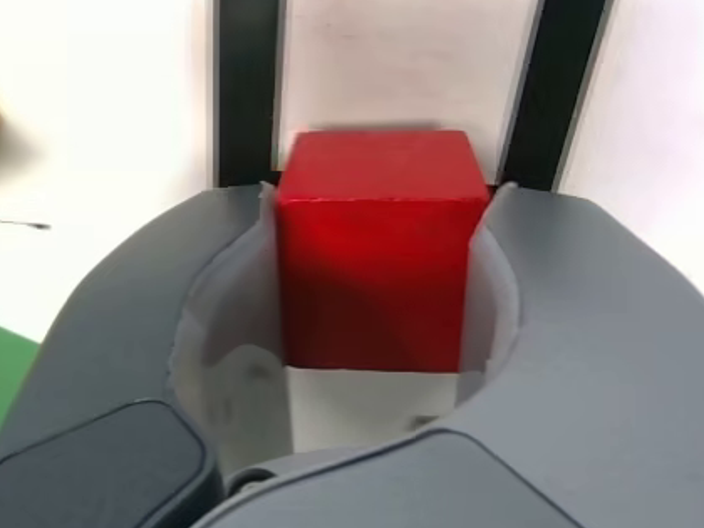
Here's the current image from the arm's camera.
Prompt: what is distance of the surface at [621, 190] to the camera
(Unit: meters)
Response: 0.193 m

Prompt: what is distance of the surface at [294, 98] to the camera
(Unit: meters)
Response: 0.172 m

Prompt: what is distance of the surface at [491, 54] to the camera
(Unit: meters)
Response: 0.170 m

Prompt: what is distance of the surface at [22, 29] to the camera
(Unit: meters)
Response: 0.157 m

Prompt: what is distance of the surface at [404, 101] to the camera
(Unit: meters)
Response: 0.175 m

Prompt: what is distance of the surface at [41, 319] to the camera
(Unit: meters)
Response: 0.205 m

